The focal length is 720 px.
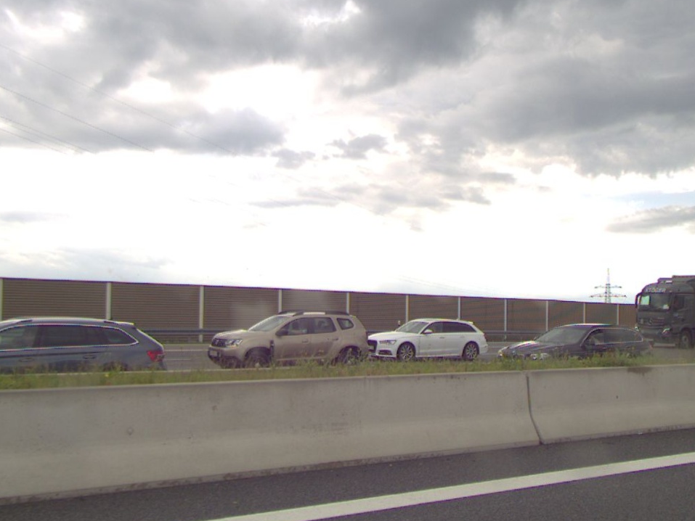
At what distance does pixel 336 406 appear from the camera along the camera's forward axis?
6765 millimetres

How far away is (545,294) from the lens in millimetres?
57191

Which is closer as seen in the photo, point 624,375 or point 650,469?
point 650,469

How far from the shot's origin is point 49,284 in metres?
34.2

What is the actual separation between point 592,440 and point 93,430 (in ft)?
17.5

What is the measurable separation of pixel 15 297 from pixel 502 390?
30923 millimetres

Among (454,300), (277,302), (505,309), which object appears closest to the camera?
(277,302)

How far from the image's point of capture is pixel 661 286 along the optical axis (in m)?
40.3

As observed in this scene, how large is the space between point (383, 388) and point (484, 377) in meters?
1.39

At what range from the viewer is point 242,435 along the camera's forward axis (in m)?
6.21

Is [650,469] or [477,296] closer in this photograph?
[650,469]

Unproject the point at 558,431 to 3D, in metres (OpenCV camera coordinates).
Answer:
(2.41, 1.88, 8.11)

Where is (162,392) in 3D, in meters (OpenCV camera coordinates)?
(-1.55, 1.06, 5.88)

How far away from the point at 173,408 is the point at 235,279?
34.1 metres

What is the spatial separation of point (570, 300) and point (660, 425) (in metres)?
52.3

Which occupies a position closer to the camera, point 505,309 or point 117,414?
point 117,414

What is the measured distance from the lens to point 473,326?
26.4 meters

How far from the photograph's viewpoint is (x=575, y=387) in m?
8.52

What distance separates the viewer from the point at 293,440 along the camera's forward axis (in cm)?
641

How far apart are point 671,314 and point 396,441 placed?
37.0 meters

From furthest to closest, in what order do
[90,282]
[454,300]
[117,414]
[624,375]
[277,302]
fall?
[454,300] → [277,302] → [90,282] → [624,375] → [117,414]

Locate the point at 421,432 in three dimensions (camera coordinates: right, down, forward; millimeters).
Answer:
(746, 1679, 7155)

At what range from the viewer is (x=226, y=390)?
243 inches
